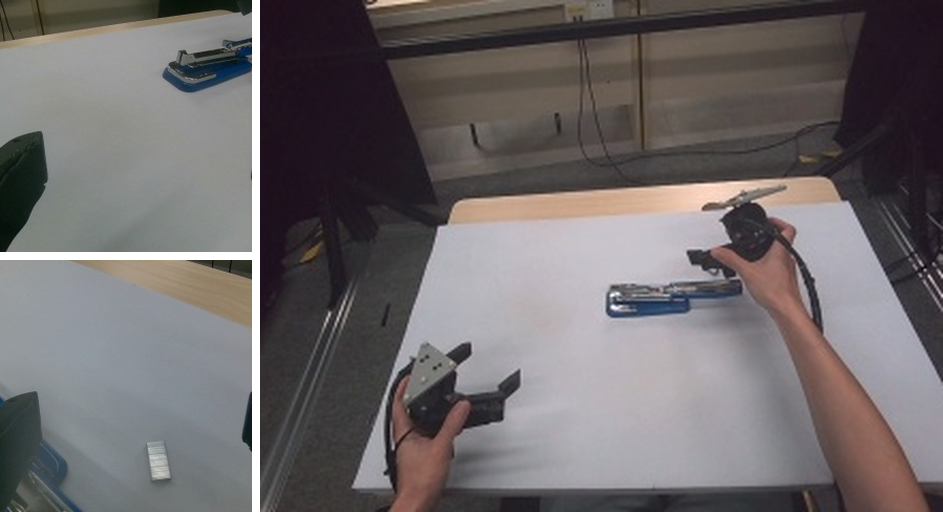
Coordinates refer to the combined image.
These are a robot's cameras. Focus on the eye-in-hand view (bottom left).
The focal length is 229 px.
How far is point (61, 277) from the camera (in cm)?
27.0
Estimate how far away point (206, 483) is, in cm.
14.1
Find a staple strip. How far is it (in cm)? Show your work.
Location: (159, 459)
Endpoints: (155, 442), (161, 479)
Apparent size = √((161 - 155)² + (479 - 442)²) = 37 px
True size ≈ 2.3 cm
Depth = focal length · true size / apparent size = 229 · 2.3 / 37 = 14.2 cm
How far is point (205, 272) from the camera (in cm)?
28.6
